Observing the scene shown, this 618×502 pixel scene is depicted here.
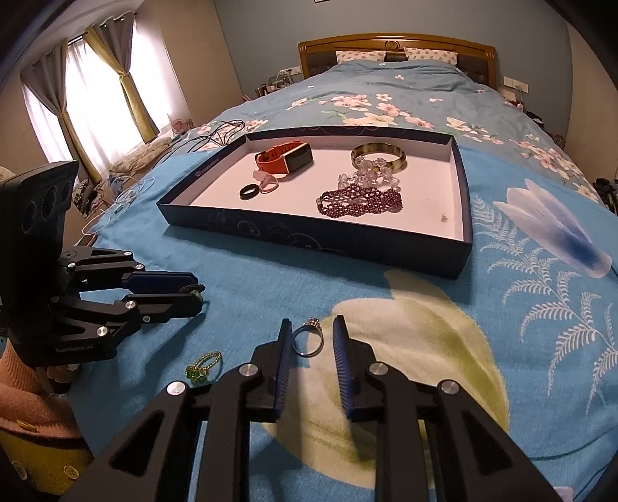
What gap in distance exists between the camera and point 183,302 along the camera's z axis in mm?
141

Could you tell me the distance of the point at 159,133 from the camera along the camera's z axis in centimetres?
187.4

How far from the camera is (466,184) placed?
145 mm

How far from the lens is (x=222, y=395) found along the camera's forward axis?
64mm

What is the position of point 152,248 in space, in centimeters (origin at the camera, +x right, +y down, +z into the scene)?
(-17.6, -2.1, 22.2)

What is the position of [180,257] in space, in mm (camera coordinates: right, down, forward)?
(-122, -9, 200)

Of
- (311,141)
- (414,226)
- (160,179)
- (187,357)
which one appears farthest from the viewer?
(160,179)

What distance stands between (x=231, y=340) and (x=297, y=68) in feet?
8.787

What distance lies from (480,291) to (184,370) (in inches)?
7.70

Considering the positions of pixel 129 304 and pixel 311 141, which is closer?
pixel 129 304

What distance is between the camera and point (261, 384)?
7.5cm

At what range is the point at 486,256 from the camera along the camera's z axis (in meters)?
0.136

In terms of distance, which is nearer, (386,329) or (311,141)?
(386,329)

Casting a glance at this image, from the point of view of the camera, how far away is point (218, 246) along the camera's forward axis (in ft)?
0.649

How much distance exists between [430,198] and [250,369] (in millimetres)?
193

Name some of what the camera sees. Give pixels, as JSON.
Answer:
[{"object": "silver ring", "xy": [308, 341]}]

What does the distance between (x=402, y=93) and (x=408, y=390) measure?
111.2cm

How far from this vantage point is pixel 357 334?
124 mm
